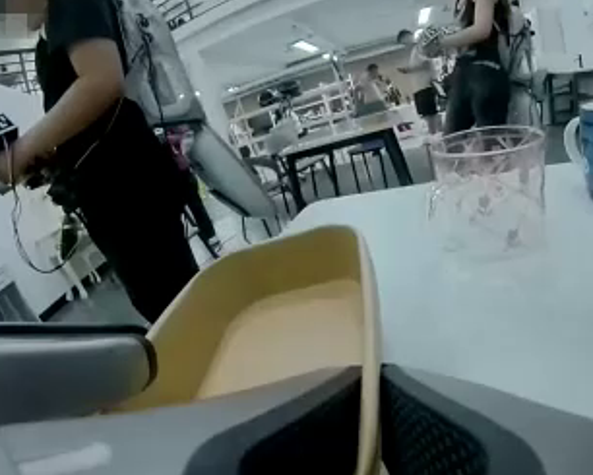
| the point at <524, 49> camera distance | 96.2 centimeters |
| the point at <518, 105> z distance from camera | 108.6 centimeters |
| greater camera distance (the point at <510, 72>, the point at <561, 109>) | The point at <561, 109> |
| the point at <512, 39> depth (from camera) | 94.1 centimeters |
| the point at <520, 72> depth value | 101.1 centimeters |
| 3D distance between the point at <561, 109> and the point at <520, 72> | 293.4 centimeters |
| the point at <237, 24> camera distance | 377.0 centimeters |
